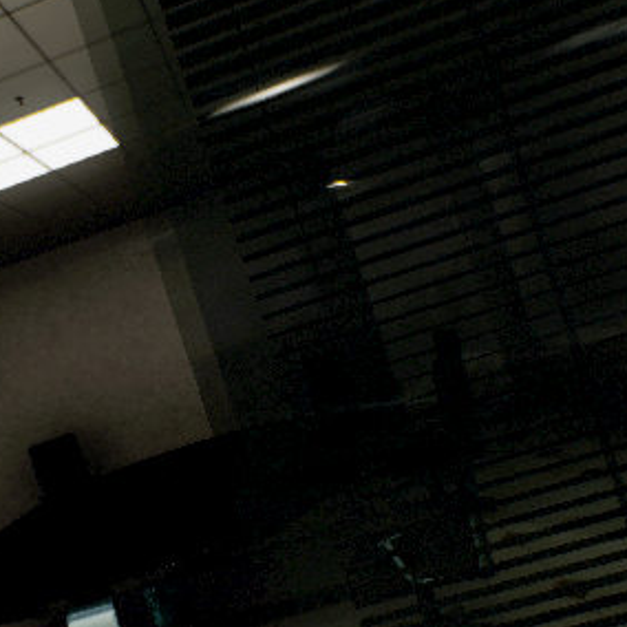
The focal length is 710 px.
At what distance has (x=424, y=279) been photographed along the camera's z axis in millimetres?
6824

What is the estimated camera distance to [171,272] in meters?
7.08

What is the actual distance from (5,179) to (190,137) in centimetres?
135

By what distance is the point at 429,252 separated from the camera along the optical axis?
6.83 m

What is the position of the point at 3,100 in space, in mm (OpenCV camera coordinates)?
(-1555, -1050, 3395)

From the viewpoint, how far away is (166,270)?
7.08 meters

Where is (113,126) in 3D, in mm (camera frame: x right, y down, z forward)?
(-1264, -1138, 4327)

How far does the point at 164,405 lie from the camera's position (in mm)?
7047

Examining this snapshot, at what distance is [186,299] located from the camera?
7090 millimetres

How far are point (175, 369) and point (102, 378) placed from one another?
770 millimetres

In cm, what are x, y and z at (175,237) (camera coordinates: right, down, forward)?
(-145, -75, 710)

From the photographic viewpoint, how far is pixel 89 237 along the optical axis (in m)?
7.05

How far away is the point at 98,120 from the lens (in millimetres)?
4129

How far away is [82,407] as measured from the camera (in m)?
7.00
